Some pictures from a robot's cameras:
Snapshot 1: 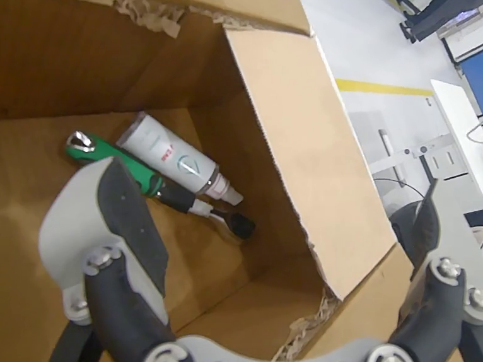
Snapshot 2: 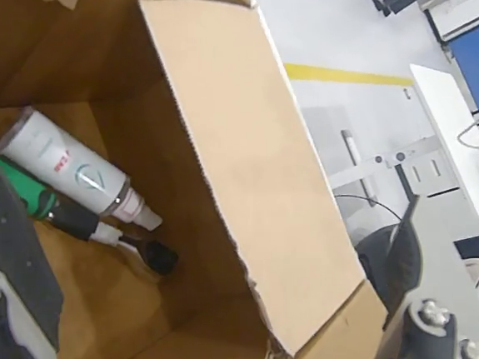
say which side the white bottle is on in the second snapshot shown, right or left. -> Left
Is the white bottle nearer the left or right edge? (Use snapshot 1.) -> Left
